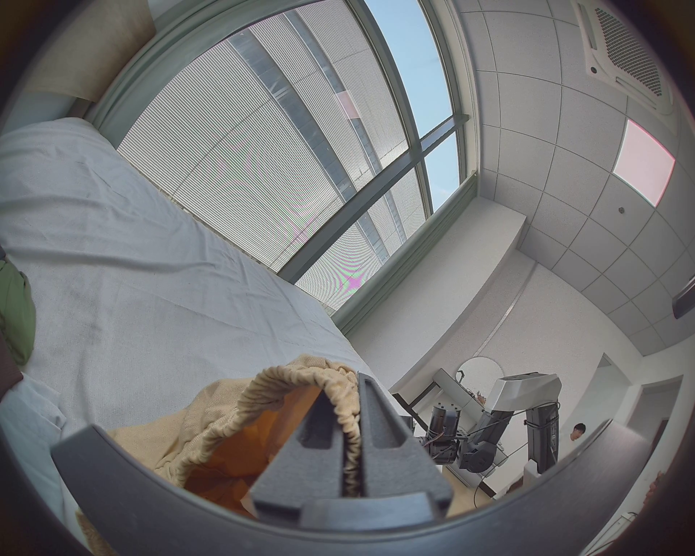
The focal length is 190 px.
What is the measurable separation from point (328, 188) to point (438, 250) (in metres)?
1.63

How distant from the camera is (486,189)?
213.8cm

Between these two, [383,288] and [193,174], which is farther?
[383,288]

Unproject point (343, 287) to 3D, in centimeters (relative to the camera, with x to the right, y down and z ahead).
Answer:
(-2.9, 9.3, 189.1)

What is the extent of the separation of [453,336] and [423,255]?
4.100 feet

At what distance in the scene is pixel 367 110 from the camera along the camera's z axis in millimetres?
1088

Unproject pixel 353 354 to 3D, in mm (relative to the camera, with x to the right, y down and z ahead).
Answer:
(47, 500, 1168)

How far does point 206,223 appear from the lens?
3.016 feet

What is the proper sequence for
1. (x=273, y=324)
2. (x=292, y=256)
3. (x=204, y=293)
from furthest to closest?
(x=292, y=256) > (x=273, y=324) > (x=204, y=293)

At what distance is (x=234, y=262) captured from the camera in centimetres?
80.0

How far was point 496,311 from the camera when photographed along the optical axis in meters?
2.23

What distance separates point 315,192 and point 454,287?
5.732 feet

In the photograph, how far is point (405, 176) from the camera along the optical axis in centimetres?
159.2

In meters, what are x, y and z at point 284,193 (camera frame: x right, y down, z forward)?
(-0.407, -0.554, 1.132)

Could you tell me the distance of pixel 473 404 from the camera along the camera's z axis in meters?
1.57

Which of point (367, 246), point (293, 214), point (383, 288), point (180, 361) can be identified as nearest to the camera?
point (180, 361)

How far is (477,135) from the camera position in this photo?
1.55 metres

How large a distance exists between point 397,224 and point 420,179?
536 millimetres

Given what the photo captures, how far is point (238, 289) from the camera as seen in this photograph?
644 millimetres

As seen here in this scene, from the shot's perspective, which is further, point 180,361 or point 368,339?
point 368,339

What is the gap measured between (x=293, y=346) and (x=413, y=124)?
188.6 cm

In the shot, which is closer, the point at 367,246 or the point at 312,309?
the point at 312,309

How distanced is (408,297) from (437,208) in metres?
1.20
